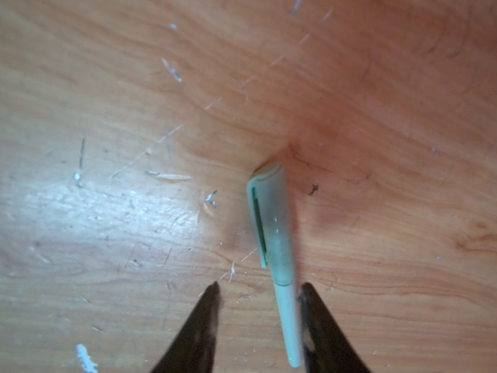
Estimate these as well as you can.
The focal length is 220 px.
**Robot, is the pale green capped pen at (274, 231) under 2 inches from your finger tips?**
Yes

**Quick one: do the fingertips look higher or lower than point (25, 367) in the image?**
Higher

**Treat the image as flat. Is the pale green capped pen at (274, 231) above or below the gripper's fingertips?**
Above

